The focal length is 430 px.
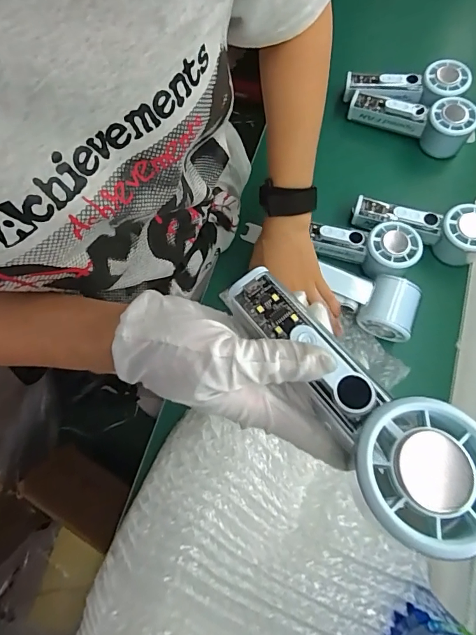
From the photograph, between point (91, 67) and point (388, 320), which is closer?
point (91, 67)

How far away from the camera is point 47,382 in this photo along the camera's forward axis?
1.10 meters

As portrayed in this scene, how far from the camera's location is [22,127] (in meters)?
0.17

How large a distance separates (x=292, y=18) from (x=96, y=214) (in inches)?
9.79

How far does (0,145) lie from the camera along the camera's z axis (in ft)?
0.54

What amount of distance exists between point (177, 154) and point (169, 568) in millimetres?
333

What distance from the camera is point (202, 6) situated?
0.637 ft

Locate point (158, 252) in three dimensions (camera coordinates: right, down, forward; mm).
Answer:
(-65, -56, 341)

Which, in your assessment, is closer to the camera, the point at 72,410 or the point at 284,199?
the point at 284,199

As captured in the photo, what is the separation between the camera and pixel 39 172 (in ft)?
0.60

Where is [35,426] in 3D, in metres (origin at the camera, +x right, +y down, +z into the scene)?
(-0.525, 0.266, 1.147)

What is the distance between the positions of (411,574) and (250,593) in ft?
0.42

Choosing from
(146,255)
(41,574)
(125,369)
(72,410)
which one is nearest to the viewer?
(125,369)

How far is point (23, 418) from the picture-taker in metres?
1.09

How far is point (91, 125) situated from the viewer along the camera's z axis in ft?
0.61

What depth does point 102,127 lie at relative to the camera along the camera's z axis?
0.19 metres

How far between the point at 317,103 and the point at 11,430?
1040mm

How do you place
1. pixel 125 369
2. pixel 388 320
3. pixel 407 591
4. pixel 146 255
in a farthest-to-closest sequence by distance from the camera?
pixel 388 320 > pixel 407 591 > pixel 146 255 > pixel 125 369

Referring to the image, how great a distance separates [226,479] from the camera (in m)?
0.41

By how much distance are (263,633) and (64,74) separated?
1.343 ft

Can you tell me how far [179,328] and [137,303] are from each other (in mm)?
32

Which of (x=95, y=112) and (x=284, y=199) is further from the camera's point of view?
(x=284, y=199)

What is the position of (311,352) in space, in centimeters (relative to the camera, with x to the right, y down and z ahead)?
(3.4, 1.4, 21.0)
